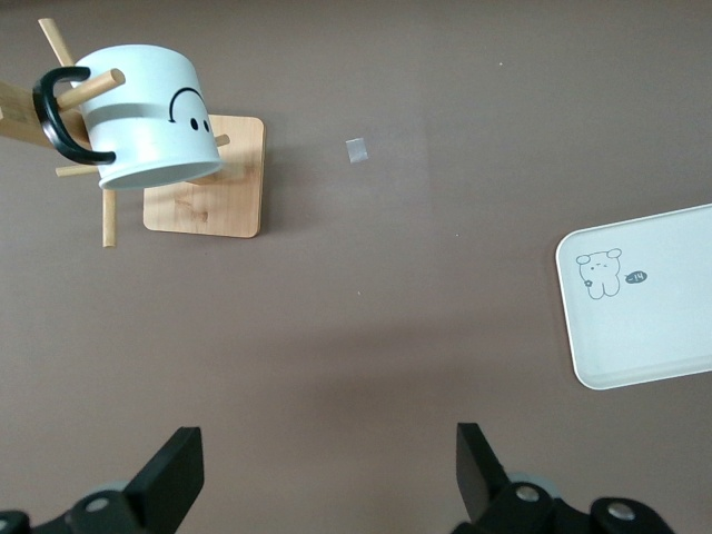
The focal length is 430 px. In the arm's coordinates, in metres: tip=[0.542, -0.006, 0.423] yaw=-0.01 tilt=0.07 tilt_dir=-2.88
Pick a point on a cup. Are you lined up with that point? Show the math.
Cup: pixel (149, 130)
Spot straight below the gripper: (373, 283)
Gap right in the image ≈ -0.146 m
Gap up in the image ≈ 0.150 m
Image right, in the arm's axes = (cos(yaw), sin(yaw)) = (cos(-0.01), sin(-0.01)) = (1.000, -0.010)
Image up, in the arm's axes = (-sin(yaw), cos(yaw)) = (0.010, 1.000)
Move = gap right · image right + gap up · image up = -0.146 · (1.000, -0.010) + 0.150 · (0.010, 1.000) = (-0.144, 0.151) m
New position = tip + move = (0.542, -0.006) + (-0.144, 0.151) = (0.398, 0.145) m
Distance to move = √((-0.144)² + 0.151²) = 0.209 m
Lined up (within 0.02 m)? 0.209 ≥ 0.02, so no
